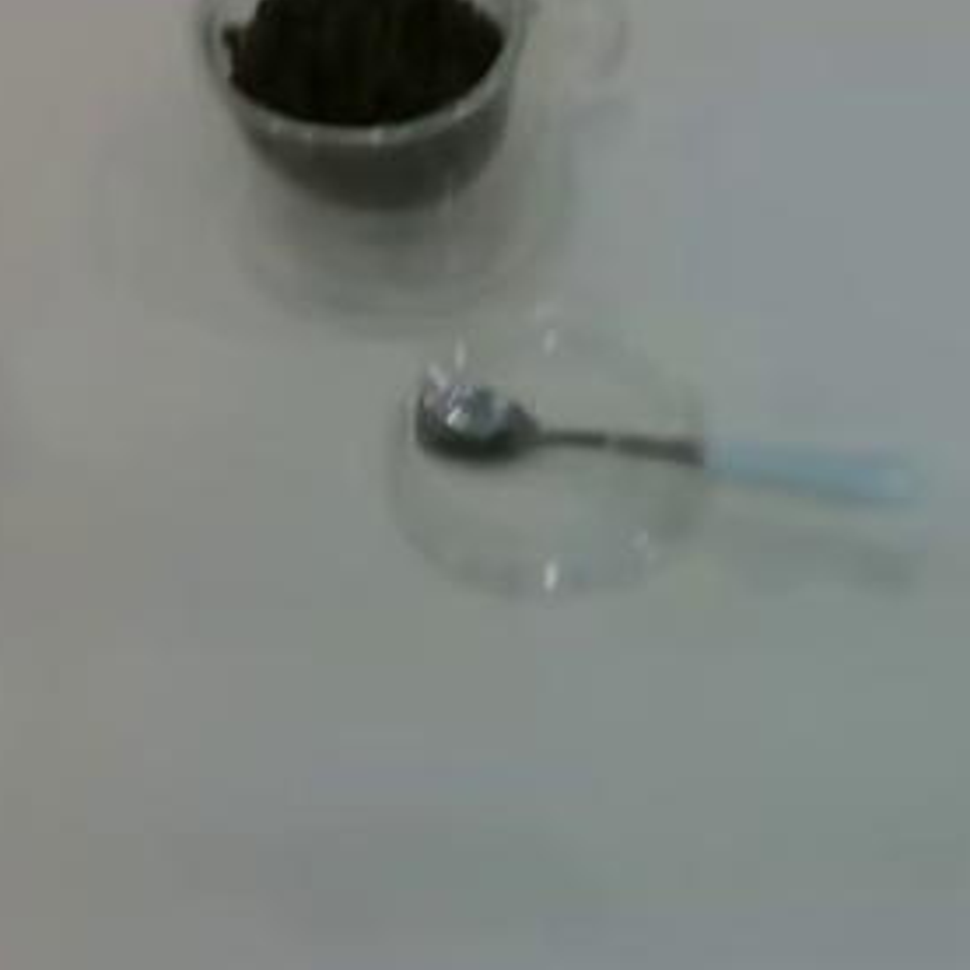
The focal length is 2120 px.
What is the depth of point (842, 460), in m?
0.575
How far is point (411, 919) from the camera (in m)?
0.517
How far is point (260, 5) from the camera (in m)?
0.553
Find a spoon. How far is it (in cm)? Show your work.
Location: (467, 421)
Edge pixels: (413, 410), (913, 502)
Apparent size = sqrt((913 - 413)^2 + (502 - 410)^2) = 508 px
True size: about 13.7 cm
Depth = focal length * true size / apparent size = 2120 * 13.7 / 508 = 57.2 cm
